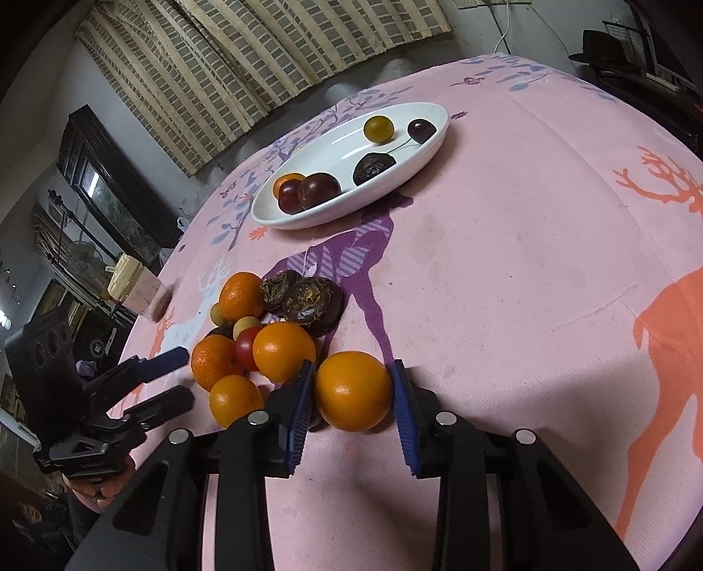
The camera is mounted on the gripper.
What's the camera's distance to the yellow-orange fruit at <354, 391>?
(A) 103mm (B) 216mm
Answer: (A) 103mm
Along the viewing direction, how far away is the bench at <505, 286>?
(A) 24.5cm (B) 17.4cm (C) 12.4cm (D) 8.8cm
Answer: (C) 12.4cm
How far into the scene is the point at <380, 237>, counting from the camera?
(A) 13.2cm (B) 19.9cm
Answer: (B) 19.9cm
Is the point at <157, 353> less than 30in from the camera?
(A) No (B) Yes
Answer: (B) Yes
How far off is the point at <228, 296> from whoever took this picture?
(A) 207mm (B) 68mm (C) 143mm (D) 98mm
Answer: (A) 207mm
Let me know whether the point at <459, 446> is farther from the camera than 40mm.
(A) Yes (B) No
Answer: (A) Yes
